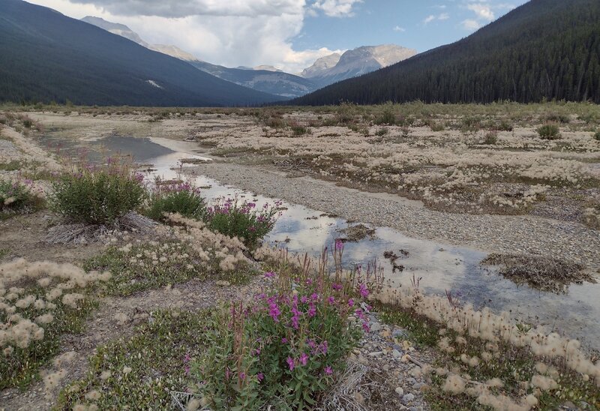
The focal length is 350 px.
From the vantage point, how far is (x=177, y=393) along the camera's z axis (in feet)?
13.9

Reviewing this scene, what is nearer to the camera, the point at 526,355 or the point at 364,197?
the point at 526,355

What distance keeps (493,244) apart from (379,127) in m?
35.6

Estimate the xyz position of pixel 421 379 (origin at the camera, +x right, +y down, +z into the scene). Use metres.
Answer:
(1.76, 2.53, 5.09)

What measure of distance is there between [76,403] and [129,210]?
705cm

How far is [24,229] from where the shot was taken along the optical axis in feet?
32.0

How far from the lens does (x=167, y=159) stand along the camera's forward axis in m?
29.1

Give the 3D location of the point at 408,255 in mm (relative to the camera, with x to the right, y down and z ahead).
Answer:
(3296, 1517, 10633)

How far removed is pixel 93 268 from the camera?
774cm

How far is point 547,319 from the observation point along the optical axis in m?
7.18

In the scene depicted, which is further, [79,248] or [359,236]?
[359,236]

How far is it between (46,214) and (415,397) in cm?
1179

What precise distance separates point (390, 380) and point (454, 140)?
3159cm

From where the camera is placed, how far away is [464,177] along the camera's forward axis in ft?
62.5

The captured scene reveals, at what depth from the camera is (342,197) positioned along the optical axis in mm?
17203

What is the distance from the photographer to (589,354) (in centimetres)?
598

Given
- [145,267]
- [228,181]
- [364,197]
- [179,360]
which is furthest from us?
[228,181]

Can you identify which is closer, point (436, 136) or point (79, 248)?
point (79, 248)

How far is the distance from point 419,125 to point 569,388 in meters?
43.9

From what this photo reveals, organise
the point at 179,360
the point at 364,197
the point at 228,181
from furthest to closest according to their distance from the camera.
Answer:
the point at 228,181 > the point at 364,197 > the point at 179,360

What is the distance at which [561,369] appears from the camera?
517cm

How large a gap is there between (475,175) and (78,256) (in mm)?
18728

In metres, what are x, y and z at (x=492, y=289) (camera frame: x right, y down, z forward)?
(4.72, 2.05, 8.57)
